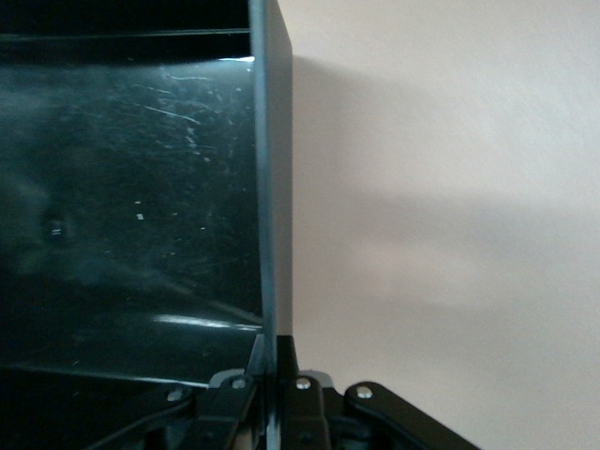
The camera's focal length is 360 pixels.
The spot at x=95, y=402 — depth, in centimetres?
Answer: 23 cm.
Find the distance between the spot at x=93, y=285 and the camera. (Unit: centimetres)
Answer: 24 cm.
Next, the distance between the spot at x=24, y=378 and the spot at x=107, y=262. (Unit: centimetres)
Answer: 10 cm.
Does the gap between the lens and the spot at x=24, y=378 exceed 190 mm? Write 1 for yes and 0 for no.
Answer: 1
